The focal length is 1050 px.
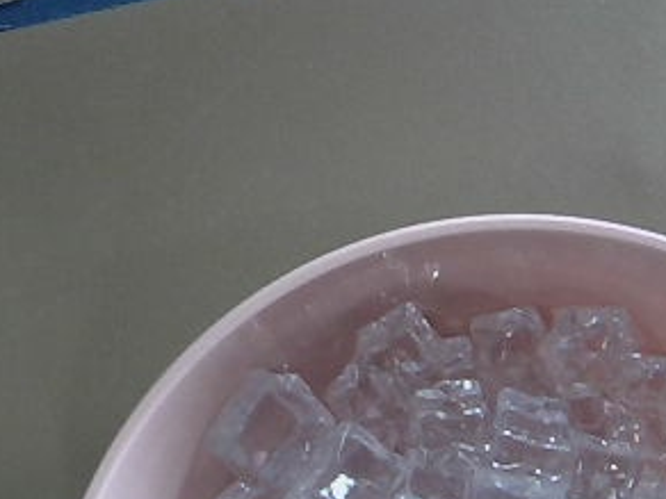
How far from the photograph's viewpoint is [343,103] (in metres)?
0.327

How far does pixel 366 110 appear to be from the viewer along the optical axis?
327mm

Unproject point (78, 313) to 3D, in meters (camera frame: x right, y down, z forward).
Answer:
(-0.080, 0.020, 0.329)

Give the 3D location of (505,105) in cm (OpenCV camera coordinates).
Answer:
(5.3, -4.4, 32.6)

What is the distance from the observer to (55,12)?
0.329 meters

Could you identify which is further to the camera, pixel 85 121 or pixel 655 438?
pixel 85 121

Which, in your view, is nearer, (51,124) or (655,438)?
(655,438)

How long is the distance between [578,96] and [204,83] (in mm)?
116

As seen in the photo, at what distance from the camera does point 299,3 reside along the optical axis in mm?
327

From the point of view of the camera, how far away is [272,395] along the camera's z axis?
0.283 metres

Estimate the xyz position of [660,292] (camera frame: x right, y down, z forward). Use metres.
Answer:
(0.076, 0.010, 0.253)

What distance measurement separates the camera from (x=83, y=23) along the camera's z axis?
329 millimetres

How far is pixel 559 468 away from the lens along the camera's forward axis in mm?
285

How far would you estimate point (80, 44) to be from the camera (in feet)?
1.079

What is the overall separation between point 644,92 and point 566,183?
3.7cm

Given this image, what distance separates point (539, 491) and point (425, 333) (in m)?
0.049

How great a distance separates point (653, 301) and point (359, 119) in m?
0.109

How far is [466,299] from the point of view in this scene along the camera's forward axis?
0.284m

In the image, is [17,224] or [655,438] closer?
[655,438]

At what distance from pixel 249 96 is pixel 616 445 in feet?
0.482

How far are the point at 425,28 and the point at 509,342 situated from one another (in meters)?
0.102
